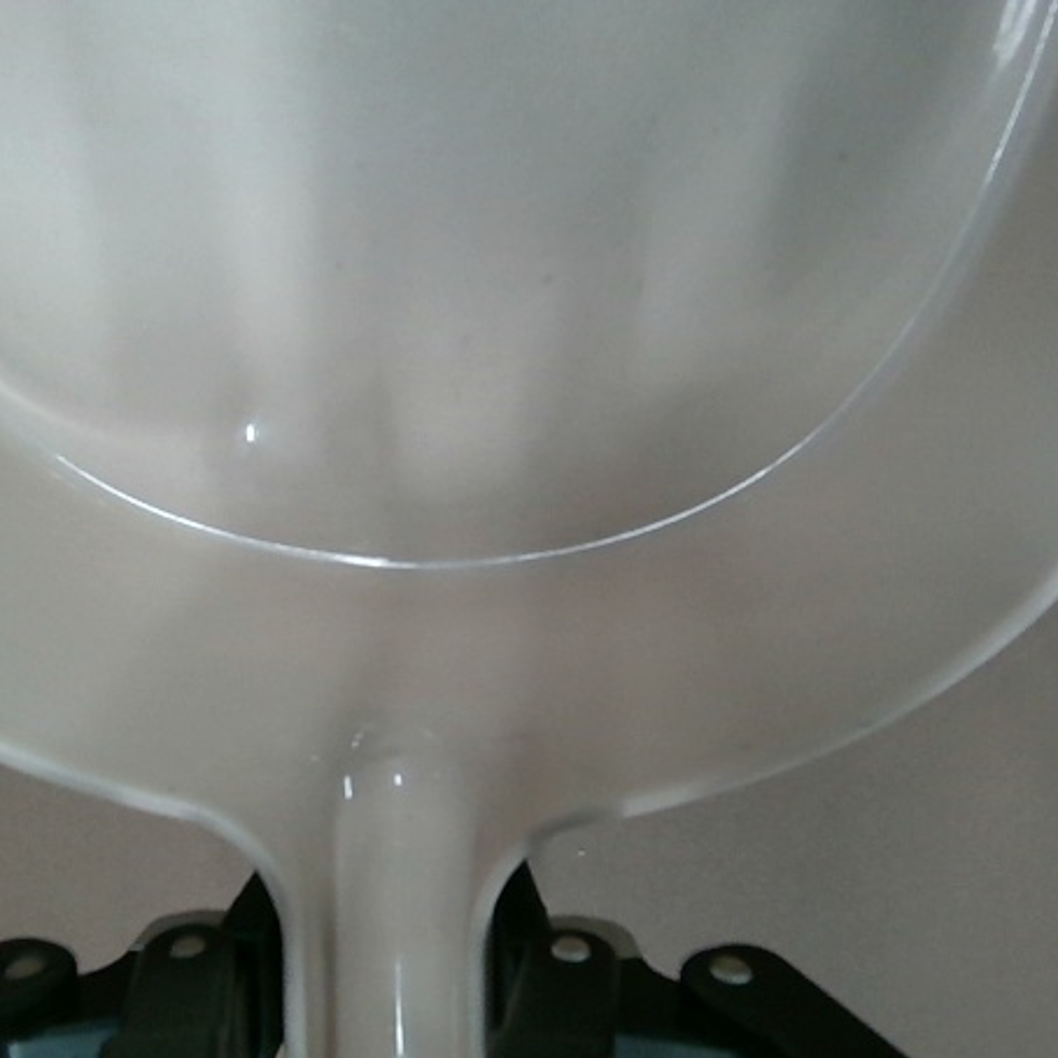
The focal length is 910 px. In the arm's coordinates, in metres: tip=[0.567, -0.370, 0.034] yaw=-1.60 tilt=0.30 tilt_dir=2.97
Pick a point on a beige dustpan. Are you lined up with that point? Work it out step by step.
Beige dustpan: pixel (401, 306)
Spot straight below the gripper: (398, 910)
Offset right in the image ≈ 0.001 m
Offset up in the image ≈ 0.102 m
Image right, in the arm's axes = (cos(yaw), sin(yaw)) = (cos(-1.60), sin(-1.60)) = (-0.029, -1.000)
Image up, in the arm's axes = (-sin(yaw), cos(yaw)) = (1.000, -0.029)
Move = offset right * image right + offset up * image up = 0.001 * (-0.029, -1.000) + 0.102 * (1.000, -0.029) = (0.102, -0.004) m
Goal = tip + move = (0.567, -0.370) + (0.102, -0.004) = (0.669, -0.374) m
Length of the move = sqrt(0.102^2 + (-0.004)^2) = 0.102 m
Lined up (within 0.02 m)? 0.102 >= 0.02, so no
